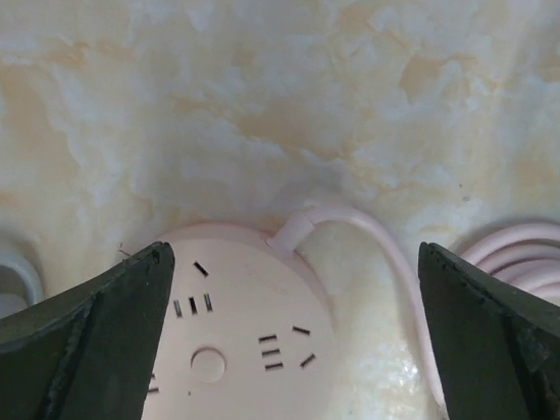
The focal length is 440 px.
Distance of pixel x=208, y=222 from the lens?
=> The camera is 20.0 centimetres from pixel x=208, y=222.
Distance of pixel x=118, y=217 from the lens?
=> The camera is 20.1 centimetres from pixel x=118, y=217.
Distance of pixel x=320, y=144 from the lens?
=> The camera is 19.3 centimetres from pixel x=320, y=144.
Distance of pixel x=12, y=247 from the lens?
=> The camera is 20.5 centimetres from pixel x=12, y=247.
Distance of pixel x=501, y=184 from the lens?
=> The camera is 19.3 centimetres from pixel x=501, y=184.
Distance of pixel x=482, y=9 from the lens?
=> The camera is 18.0 centimetres from pixel x=482, y=9.
